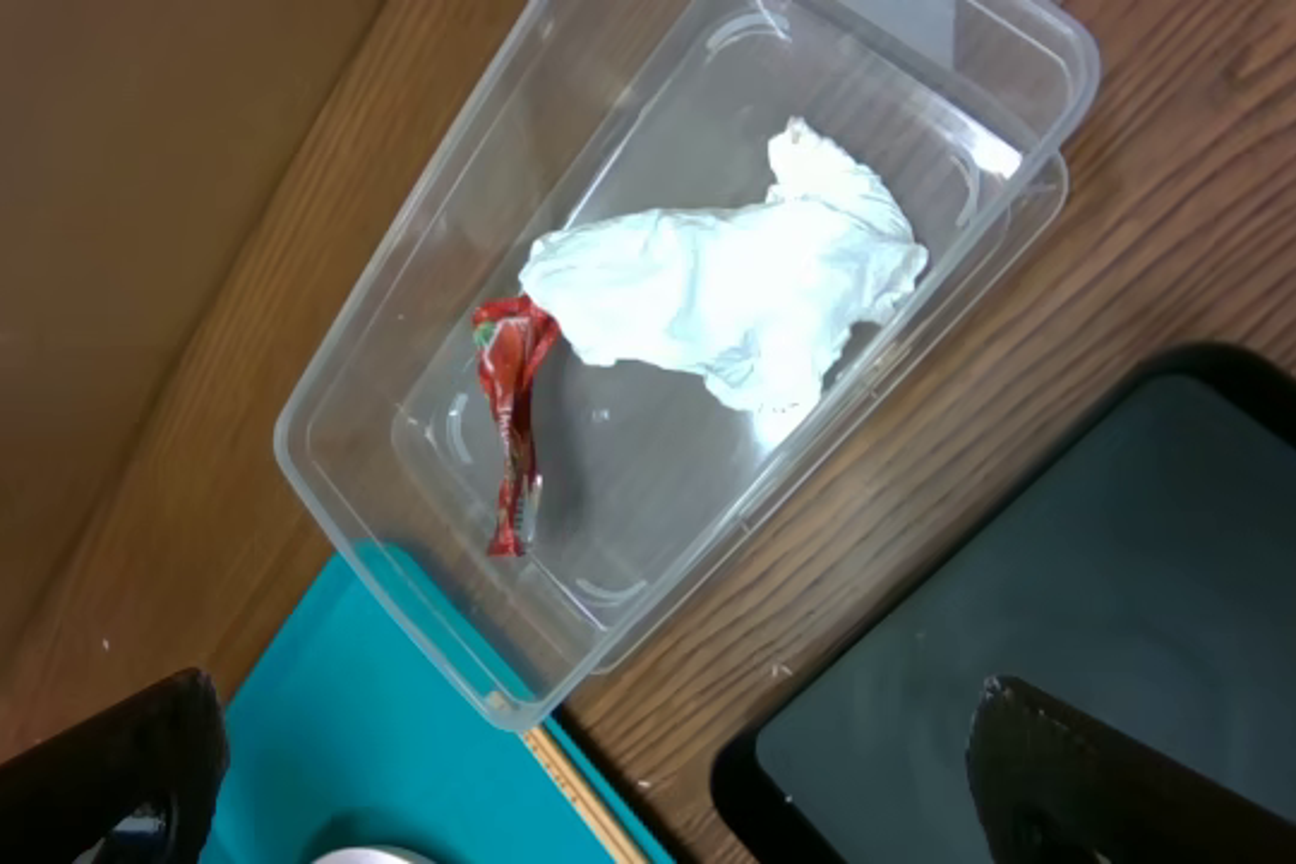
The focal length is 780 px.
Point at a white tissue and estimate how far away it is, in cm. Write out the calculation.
Position in the image: (726, 296)
Opposite edges: (588, 364), (903, 216)
Span in pixels = sqrt((903 - 588)^2 + (364 - 216)^2) = 348 px
Actual span ≈ 15.7 cm
Distance = focal length * actual span / span in pixels = 780 * 15.7 / 348 = 35.2 cm
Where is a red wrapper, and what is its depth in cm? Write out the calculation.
Position in the image: (512, 325)
Opposite edges: (516, 298), (516, 555)
Span in pixels = 555 - 298 = 257 px
Actual span ≈ 13.1 cm
Distance = focal length * actual span / span in pixels = 780 * 13.1 / 257 = 39.8 cm
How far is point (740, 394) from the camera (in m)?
0.355
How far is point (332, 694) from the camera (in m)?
0.496
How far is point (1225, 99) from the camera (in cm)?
28.7
